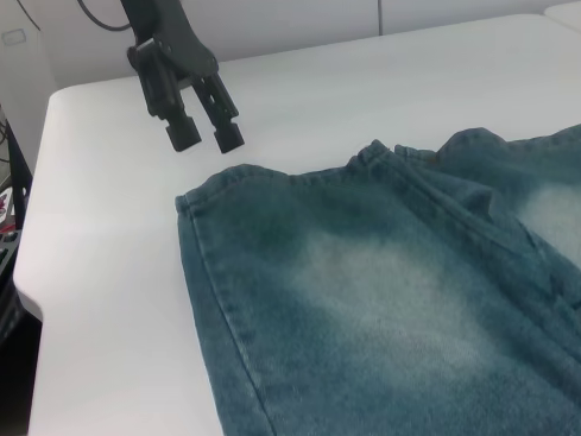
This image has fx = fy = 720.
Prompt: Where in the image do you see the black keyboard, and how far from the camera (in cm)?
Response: Not in this picture.

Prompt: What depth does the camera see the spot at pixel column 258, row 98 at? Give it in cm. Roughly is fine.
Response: 72

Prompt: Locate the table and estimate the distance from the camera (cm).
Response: column 113, row 276, 48 cm

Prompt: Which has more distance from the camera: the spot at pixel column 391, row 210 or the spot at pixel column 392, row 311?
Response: spot at pixel column 391, row 210

